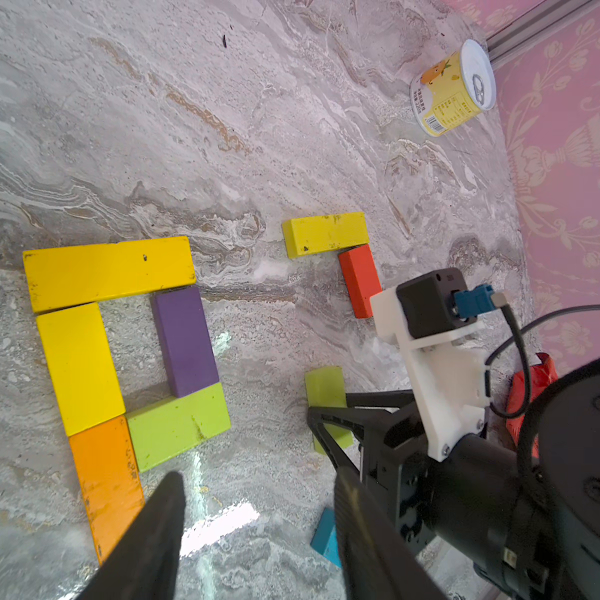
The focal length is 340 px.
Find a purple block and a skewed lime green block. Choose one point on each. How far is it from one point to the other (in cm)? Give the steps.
Purple block: at (189, 363), depth ≈ 21.0 cm
Skewed lime green block: at (175, 423), depth ≈ 20.2 cm
Gap in the image plane ≈ 3.3 cm
Depth gap = 21.0 - 20.2 = 0.8 cm
Distance = √(gap in the image plane² + depth gap²) = √(3.3² + 0.8²) = 3.4 cm
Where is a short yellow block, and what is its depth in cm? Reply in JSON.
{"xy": [332, 232], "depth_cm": 29.1}
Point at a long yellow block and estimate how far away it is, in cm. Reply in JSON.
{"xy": [75, 276], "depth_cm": 18.2}
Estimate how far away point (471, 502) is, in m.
0.166
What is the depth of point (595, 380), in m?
0.115
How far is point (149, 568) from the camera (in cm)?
6.6
